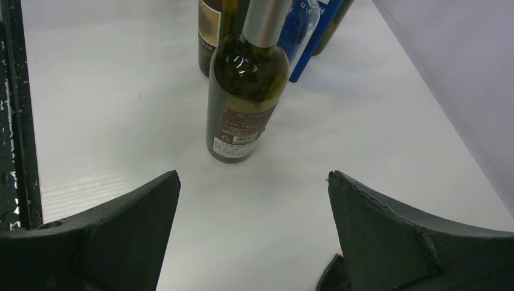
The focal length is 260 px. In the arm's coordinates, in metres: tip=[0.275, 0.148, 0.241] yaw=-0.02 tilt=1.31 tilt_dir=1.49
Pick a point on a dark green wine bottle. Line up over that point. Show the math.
Dark green wine bottle: at (222, 14)
Where the gripper would land: (216, 225)
Gap right in the picture ≈ -0.020 m, ignoring height (the point only appears right of the landing spot because of the viewpoint)
Gap up in the picture ≈ 0.229 m
Picture right, in the arm's axes = (cos(yaw), sin(yaw)) = (cos(-0.02), sin(-0.02)) = (1.000, -0.020)
Picture up, in the arm's axes = (-sin(yaw), cos(yaw)) = (0.020, 1.000)
Move = gap right × picture right + gap up × picture up = -0.020 × (1.000, -0.020) + 0.229 × (0.020, 1.000) = (-0.015, 0.229) m
Target = tip + move = (0.275, 0.148) + (-0.015, 0.229) = (0.260, 0.377) m
Distance to move = √((-0.015)² + 0.229²) = 0.229 m
Lined up already (within 0.02 m)? 0.229 ≥ 0.02, so no
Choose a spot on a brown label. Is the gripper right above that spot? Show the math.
Brown label: at (209, 39)
Where the gripper would land: (216, 225)
Gap right in the picture ≈ -0.033 m
Gap up in the picture ≈ 0.234 m
Picture right, in the arm's axes = (cos(yaw), sin(yaw)) = (cos(-0.02), sin(-0.02)) = (1.000, -0.020)
Picture up, in the arm's axes = (-sin(yaw), cos(yaw)) = (0.020, 1.000)
Move = gap right × picture right + gap up × picture up = -0.033 × (1.000, -0.020) + 0.234 × (0.020, 1.000) = (-0.028, 0.235) m
Target = tip + move = (0.275, 0.148) + (-0.028, 0.235) = (0.247, 0.383) m
Distance to move = √((-0.028)² + 0.235²) = 0.237 m
Lined up (within 0.02 m)? 0.237 ≥ 0.02, so no
